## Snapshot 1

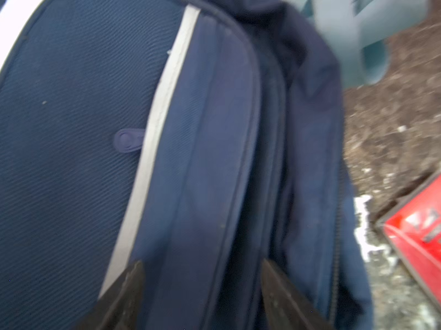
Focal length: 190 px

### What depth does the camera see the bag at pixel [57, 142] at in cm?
Approximately 9.5 centimetres

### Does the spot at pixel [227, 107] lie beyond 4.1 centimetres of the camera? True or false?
True

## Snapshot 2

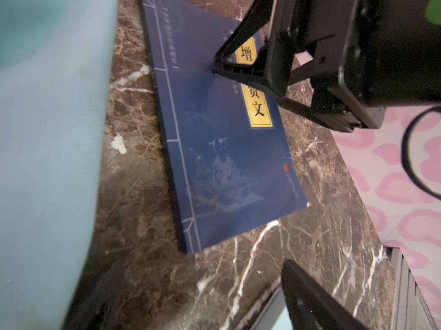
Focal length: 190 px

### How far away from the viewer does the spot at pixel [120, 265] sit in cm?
Approximately 8.5 centimetres

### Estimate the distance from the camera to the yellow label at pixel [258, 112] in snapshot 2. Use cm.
Approximately 18.6 centimetres

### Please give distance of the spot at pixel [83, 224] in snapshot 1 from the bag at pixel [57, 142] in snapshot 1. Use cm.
Approximately 4.6 centimetres

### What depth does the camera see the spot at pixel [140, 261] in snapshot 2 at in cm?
Approximately 10.3 centimetres

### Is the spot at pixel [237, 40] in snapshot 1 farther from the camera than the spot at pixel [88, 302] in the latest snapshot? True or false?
True

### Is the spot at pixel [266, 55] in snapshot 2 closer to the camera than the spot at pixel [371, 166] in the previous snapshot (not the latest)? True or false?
True

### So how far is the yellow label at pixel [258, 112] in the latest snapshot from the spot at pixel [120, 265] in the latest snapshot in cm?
Approximately 16.1 centimetres

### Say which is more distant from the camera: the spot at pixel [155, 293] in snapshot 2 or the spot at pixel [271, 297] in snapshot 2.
The spot at pixel [271, 297] in snapshot 2

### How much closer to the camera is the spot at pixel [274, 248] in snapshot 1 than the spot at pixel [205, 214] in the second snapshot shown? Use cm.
4.0 centimetres

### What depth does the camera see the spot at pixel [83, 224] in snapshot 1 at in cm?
Approximately 9.1 centimetres

